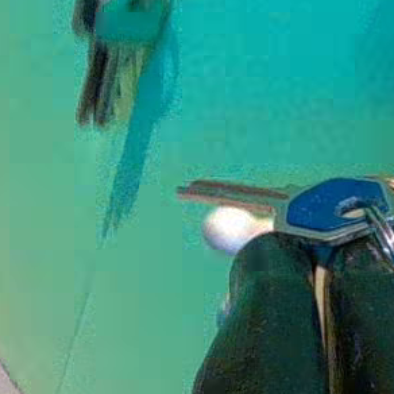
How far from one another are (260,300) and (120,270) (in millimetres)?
156

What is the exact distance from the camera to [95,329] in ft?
0.839

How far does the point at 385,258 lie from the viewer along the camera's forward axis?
0.280 ft

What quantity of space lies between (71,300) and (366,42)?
0.640ft

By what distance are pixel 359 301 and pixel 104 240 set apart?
163 millimetres

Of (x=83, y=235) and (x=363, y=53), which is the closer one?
(x=363, y=53)

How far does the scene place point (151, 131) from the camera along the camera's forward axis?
0.184m

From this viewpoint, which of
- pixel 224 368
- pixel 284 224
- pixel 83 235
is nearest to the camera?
pixel 224 368

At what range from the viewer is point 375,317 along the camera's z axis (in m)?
0.069

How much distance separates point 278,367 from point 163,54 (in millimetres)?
126

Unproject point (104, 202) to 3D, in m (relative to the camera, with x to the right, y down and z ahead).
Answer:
(-0.035, 0.003, 0.217)

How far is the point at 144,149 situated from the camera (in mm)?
190

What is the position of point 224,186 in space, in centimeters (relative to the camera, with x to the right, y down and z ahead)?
(0.6, -0.2, 11.9)

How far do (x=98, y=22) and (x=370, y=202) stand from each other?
96 mm

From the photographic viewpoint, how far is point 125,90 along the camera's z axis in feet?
0.611

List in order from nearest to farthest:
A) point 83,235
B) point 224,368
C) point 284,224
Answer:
point 224,368 → point 284,224 → point 83,235

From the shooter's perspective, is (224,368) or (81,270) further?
(81,270)

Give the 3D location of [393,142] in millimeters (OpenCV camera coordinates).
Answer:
(43, -12, 114)

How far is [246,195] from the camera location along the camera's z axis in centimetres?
11.2

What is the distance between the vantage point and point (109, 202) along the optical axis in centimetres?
21.4

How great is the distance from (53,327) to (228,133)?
0.181 m

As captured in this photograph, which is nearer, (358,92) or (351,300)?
(351,300)

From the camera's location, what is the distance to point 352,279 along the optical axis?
0.078m
